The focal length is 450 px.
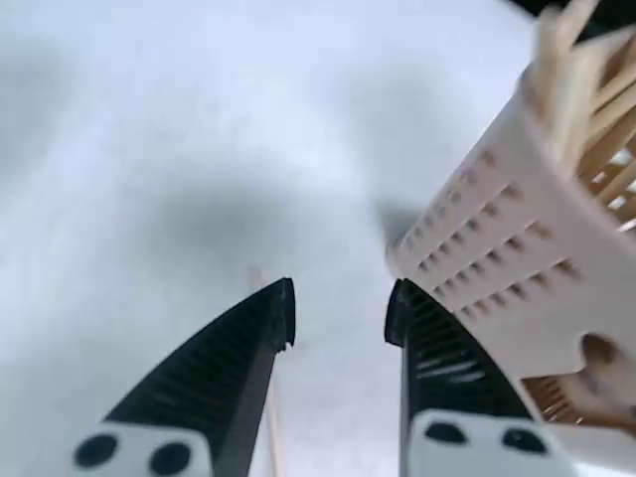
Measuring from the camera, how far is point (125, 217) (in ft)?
0.896

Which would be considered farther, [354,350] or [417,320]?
[354,350]

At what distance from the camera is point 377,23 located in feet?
1.250

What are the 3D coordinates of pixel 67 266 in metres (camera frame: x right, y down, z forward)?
(-0.147, 0.016, 0.255)

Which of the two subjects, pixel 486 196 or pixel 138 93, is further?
pixel 138 93

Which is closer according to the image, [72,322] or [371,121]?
[72,322]

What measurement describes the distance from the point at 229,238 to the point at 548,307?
0.592 feet

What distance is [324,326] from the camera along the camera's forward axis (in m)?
0.263

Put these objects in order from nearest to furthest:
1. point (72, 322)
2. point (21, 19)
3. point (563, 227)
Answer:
point (563, 227)
point (72, 322)
point (21, 19)

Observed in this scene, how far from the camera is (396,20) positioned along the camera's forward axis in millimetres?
386

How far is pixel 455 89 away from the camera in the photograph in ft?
1.182

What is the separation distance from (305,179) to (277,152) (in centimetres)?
2.8

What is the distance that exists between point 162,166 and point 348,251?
0.133 meters

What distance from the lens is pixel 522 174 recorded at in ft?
0.517

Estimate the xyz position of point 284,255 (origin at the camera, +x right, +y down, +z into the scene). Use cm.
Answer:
(-2.6, 1.1, 27.8)

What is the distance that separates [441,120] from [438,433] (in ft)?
0.990

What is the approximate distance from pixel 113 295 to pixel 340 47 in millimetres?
253

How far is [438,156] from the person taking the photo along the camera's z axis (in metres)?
0.329

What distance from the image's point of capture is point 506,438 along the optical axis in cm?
7.7

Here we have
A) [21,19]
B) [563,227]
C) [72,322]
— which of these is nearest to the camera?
[563,227]

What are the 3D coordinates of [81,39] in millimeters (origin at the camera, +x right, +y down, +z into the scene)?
(-179, -146, 328)

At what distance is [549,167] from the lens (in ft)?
0.480

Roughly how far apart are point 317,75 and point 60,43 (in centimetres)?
18.7
